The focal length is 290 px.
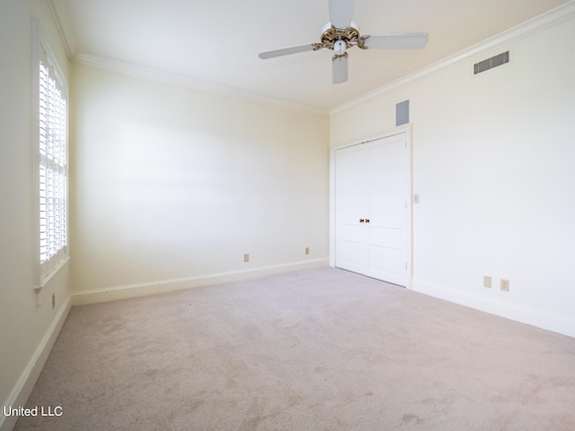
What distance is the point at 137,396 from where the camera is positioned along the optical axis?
1.79 meters

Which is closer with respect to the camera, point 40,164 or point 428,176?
point 40,164

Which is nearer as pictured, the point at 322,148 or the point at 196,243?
the point at 196,243

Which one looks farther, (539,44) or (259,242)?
(259,242)

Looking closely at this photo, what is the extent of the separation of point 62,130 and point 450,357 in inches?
161

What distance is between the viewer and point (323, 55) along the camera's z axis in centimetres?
325

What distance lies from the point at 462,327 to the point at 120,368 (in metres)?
2.91

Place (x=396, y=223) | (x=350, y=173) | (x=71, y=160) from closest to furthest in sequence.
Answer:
(x=71, y=160), (x=396, y=223), (x=350, y=173)

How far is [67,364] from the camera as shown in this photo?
2.15 m

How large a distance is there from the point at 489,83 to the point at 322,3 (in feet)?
6.54

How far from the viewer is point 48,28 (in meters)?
2.48

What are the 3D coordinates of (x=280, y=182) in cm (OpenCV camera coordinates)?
(-11, -56, 485)

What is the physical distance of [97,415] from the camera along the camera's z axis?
1630 mm

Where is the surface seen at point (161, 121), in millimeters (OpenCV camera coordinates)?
(-1658, -1238, 3847)

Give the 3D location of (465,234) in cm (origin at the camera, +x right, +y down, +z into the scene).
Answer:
(207, 22, 327)

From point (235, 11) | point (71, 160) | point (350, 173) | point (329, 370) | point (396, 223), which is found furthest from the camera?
point (350, 173)

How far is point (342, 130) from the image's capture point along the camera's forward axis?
16.8 ft

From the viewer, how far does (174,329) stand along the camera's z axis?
2740 millimetres

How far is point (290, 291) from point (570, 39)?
151 inches

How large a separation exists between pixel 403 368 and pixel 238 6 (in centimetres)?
320

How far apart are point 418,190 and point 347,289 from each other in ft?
5.42

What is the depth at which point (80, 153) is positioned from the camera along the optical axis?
11.1 ft

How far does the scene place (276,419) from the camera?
1.57 m
